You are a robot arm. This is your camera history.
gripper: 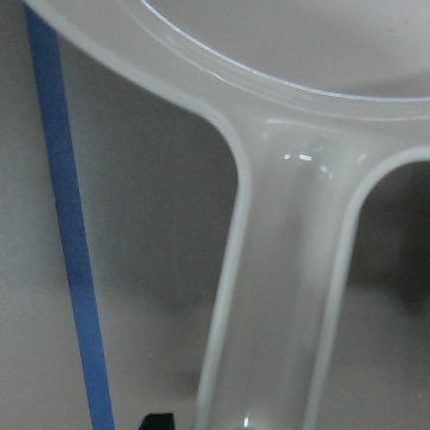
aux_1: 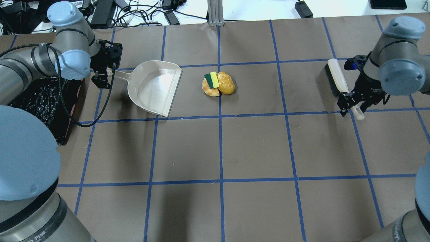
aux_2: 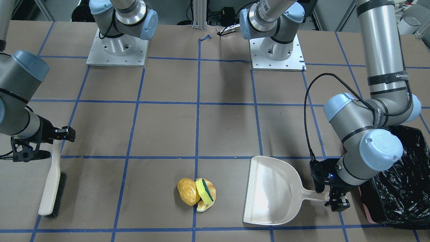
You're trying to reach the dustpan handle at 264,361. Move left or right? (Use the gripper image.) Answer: left
